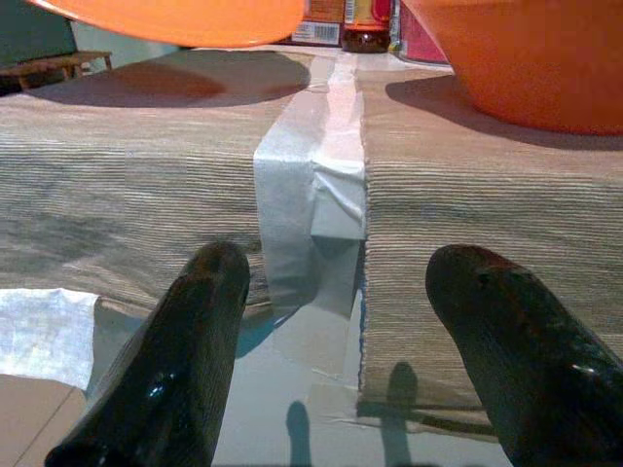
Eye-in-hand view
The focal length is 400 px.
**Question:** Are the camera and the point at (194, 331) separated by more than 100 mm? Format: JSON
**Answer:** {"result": false}

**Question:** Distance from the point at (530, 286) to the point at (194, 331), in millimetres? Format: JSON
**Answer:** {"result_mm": 62}

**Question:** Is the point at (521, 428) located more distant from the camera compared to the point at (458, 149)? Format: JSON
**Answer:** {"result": false}

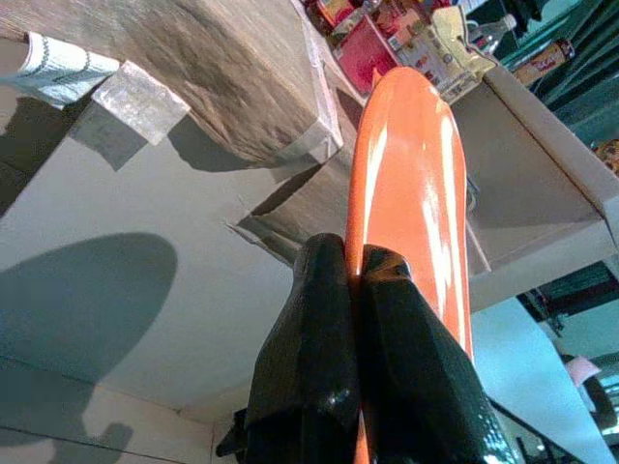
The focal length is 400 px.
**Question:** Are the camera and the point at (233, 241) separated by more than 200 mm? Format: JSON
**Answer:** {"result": true}

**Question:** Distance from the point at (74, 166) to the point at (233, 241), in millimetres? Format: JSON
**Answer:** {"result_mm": 211}

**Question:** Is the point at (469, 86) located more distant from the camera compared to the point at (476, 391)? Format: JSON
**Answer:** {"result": true}

